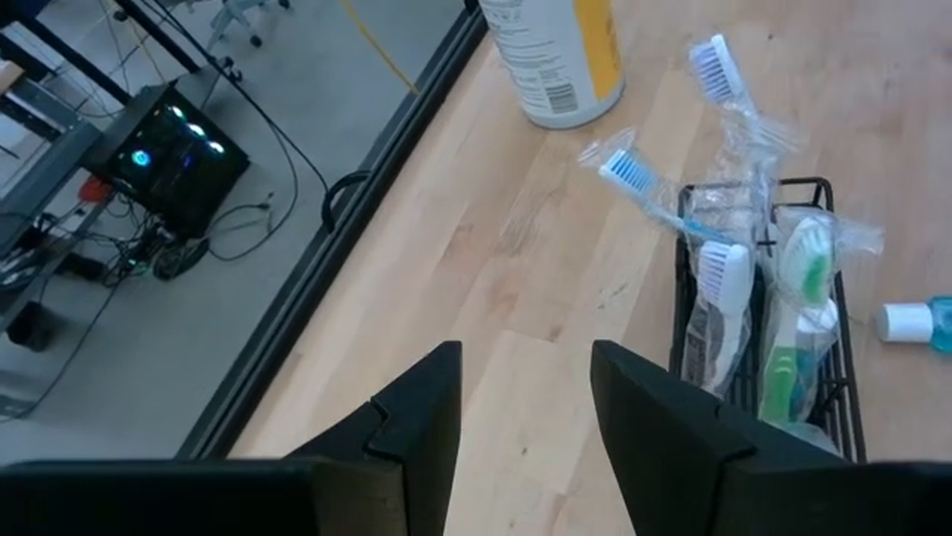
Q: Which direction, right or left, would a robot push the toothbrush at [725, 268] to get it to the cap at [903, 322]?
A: Right.
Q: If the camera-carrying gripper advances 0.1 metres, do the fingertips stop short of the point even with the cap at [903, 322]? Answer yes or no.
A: Yes.
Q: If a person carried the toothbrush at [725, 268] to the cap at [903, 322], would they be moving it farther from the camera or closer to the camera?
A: Farther.
